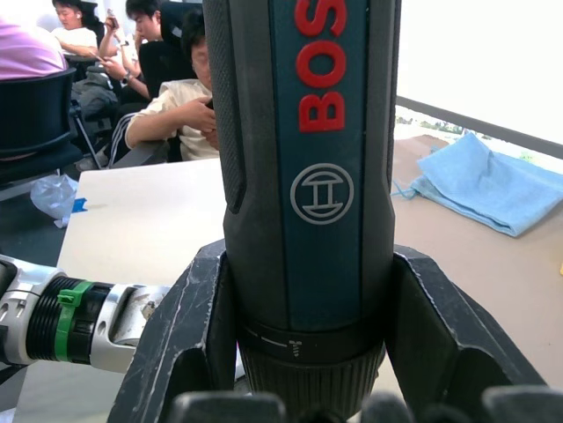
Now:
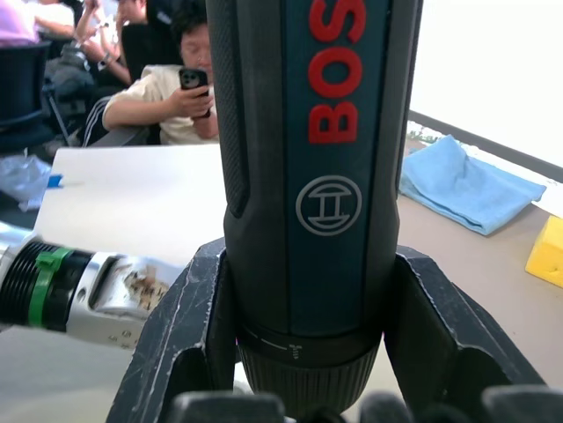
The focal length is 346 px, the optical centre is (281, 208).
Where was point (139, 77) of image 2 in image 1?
[157, 95]
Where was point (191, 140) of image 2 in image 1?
[210, 152]
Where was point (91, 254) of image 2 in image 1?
[110, 286]
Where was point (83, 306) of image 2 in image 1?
[103, 338]
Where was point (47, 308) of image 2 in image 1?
[71, 342]
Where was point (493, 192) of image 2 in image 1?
[521, 189]
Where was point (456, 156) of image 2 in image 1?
[479, 153]
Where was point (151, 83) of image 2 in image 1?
[168, 99]
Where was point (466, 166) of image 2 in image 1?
[491, 162]
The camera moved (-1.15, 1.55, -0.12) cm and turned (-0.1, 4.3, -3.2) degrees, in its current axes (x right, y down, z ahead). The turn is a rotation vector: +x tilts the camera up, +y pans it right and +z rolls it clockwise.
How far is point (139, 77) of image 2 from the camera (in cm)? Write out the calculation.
In image 1: (157, 95)
Lens distortion: small
Without the rotation = (157, 95) rotated by (0.1, -4.3, 3.2) degrees = (134, 83)
Parallax in y = 83 − 77 = 6 px, too small to triangulate
Estimated depth ≈ 115.0 cm
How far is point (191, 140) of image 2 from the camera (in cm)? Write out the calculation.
In image 1: (210, 152)
Lens distortion: small
Without the rotation = (210, 152) rotated by (0.1, -4.3, 3.2) degrees = (186, 146)
Parallax in y = 146 − 140 = 6 px, too small to triangulate
Estimated depth ≈ 102.5 cm
